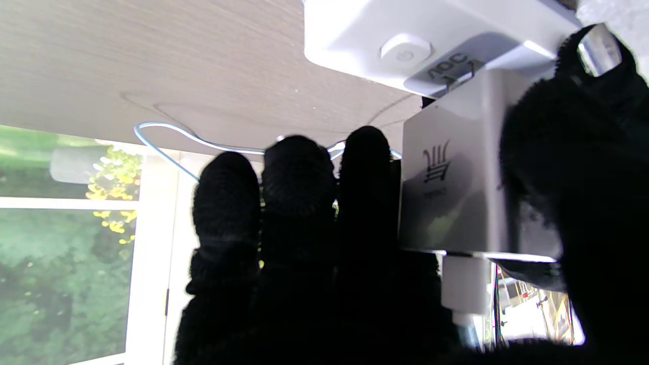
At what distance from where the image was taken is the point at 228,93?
0.20m

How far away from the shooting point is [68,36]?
13.6 cm

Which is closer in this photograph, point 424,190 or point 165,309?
point 424,190

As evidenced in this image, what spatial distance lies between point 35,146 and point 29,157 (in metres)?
0.02

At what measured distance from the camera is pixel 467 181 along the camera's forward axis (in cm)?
8.2

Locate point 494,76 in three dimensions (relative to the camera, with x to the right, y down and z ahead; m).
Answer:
(0.047, -0.030, 0.080)

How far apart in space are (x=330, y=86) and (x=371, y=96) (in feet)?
0.11

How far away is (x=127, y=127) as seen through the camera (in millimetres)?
277

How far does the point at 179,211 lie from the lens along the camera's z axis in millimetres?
440

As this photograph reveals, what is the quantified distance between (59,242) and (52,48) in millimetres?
331

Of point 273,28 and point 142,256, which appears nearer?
point 273,28

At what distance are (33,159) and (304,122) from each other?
0.35m

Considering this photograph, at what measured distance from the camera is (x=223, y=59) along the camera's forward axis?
6.10 inches

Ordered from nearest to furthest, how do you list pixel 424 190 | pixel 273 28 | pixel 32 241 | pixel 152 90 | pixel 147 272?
pixel 424 190, pixel 273 28, pixel 152 90, pixel 32 241, pixel 147 272

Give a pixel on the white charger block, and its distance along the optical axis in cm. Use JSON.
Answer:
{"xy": [452, 198], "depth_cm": 8.6}

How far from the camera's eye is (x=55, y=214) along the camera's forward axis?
35.4 centimetres

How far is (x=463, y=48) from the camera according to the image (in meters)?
0.09

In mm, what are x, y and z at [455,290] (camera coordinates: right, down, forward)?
(38, 33, 84)
